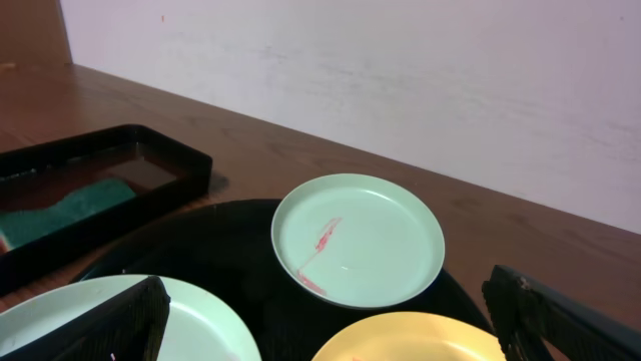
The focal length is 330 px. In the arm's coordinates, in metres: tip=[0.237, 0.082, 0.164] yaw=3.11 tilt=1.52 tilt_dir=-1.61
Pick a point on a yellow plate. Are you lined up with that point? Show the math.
Yellow plate: at (411, 340)
Where the gripper would land if lowered vertically: below the picture
Offset right in the picture ≈ 0.101 m
Offset up in the picture ≈ 0.111 m
Picture right, in the arm's axes = (cos(yaw), sin(yaw)) = (cos(3.11), sin(3.11)) = (-1.000, 0.032)
Picture up, in the arm's axes = (-sin(yaw), cos(yaw)) = (-0.032, -1.000)
Move = offset right × picture right + offset up × picture up = 0.101 × (-1.000, 0.032) + 0.111 × (-0.032, -1.000) = (-0.105, -0.108) m
Target = tip + move = (0.237, 0.082) + (-0.105, -0.108) = (0.132, -0.026) m
Distance to move = √((-0.105)² + (-0.108)²) = 0.151 m
Lined up (within 0.02 m)? 0.151 ≥ 0.02, so no
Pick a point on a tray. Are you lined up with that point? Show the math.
Tray: at (240, 262)
Where the gripper would land if lowered vertically: below the picture
Offset right in the picture ≈ -0.057 m
Offset up in the picture ≈ 0.184 m
Picture right, in the arm's axes = (cos(yaw), sin(yaw)) = (cos(3.11), sin(3.11)) = (-1.000, 0.032)
Picture up, in the arm's axes = (-sin(yaw), cos(yaw)) = (-0.032, -1.000)
Move = offset right × picture right + offset up × picture up = -0.057 × (-1.000, 0.032) + 0.184 × (-0.032, -1.000) = (0.051, -0.186) m
Target = tip + move = (0.237, 0.082) + (0.051, -0.186) = (0.288, -0.104) m
Distance to move = √(0.051² + (-0.186)²) = 0.193 m
Lined up (within 0.02 m)? 0.193 ≥ 0.02, so no
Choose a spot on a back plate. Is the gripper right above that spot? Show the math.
Back plate: at (358, 239)
Where the gripper would land if lowered vertically: below the picture
Offset right in the picture ≈ 0.065 m
Offset up in the picture ≈ 0.224 m
Picture right, in the arm's axes = (cos(yaw), sin(yaw)) = (cos(3.11), sin(3.11)) = (-1.000, 0.032)
Picture up, in the arm's axes = (-sin(yaw), cos(yaw)) = (-0.032, -1.000)
Move = offset right × picture right + offset up × picture up = 0.065 × (-1.000, 0.032) + 0.224 × (-0.032, -1.000) = (-0.072, -0.222) m
Target = tip + move = (0.237, 0.082) + (-0.072, -0.222) = (0.165, -0.140) m
Distance to move = √((-0.072)² + (-0.222)²) = 0.233 m
Lined up (within 0.02 m)? 0.233 ≥ 0.02, so no
